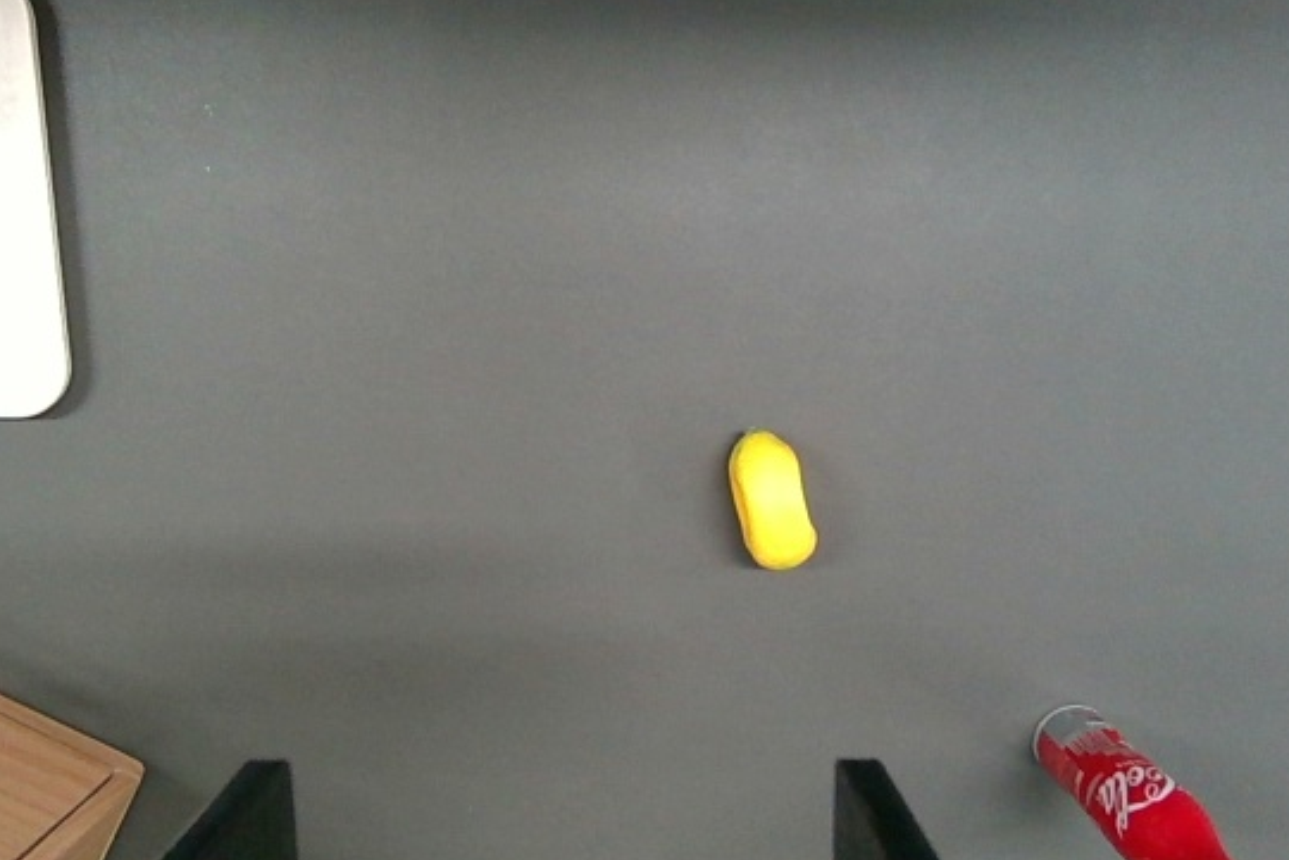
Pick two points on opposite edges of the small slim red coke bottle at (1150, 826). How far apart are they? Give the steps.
Physical span ≈ 5.0 cm
Edge pixels: (1121, 856), (1185, 792)
Apparent span = sqrt((1185 - 1121)^2 + (856 - 792)^2) = 91 px
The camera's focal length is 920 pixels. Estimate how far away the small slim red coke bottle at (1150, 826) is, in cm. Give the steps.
Distance from the camera = focal length * physical span / apparent span = 920 * 5.0 / 91 = 50.5 cm
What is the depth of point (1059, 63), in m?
0.544
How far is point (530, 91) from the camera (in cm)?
54.4
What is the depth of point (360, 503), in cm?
58.8
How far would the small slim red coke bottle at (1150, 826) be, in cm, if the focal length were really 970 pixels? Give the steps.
Distance from the camera = focal length * physical span / apparent span = 970 * 5.0 / 91 = 53.3 cm
